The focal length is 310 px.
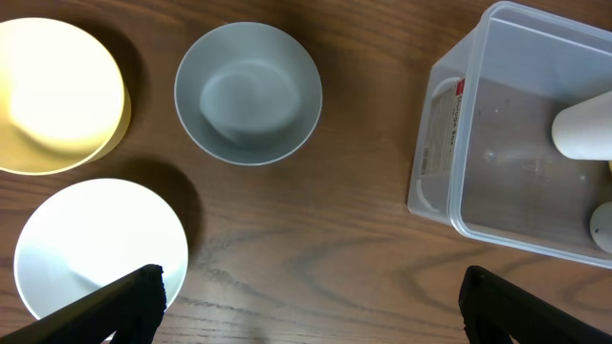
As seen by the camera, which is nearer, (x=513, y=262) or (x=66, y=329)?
(x=66, y=329)

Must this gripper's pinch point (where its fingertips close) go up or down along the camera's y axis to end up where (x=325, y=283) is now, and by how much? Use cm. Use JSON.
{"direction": "down", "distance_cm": 7.4}

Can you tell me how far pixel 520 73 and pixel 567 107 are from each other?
0.088 meters

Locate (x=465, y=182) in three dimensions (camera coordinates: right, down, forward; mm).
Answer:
(168, 10, 330)

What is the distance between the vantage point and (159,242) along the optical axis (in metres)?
0.279

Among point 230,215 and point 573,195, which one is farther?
point 573,195

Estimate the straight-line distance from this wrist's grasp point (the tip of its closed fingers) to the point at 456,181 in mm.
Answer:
164

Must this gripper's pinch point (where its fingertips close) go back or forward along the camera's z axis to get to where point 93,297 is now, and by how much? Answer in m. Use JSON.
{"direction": "back", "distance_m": 0.024}

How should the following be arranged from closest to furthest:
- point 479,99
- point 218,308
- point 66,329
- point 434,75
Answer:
point 66,329 < point 218,308 < point 434,75 < point 479,99

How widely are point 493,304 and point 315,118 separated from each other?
0.210 meters

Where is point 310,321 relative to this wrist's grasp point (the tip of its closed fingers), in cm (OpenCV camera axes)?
(0.3, 10.9, 20.2)

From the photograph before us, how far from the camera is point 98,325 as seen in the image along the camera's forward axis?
0.223ft

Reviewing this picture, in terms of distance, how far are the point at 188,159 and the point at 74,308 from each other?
0.764 ft

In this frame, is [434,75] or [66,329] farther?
[434,75]

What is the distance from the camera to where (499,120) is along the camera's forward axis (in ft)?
1.114

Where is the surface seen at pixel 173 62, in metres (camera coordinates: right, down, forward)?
(-0.126, -0.104, 0.291)

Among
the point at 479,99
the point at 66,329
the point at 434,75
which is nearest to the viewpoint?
the point at 66,329

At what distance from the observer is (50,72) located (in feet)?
0.881

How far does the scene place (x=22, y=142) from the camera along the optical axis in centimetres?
26.2

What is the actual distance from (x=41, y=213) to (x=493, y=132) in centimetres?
42.3

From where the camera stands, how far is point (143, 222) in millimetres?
277

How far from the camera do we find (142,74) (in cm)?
28.6

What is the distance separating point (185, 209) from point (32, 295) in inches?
4.82

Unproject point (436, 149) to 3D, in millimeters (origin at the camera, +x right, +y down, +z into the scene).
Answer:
(110, -20, 264)

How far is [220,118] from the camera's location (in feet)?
0.963

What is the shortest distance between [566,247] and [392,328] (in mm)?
221

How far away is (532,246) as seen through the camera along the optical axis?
23.7 cm
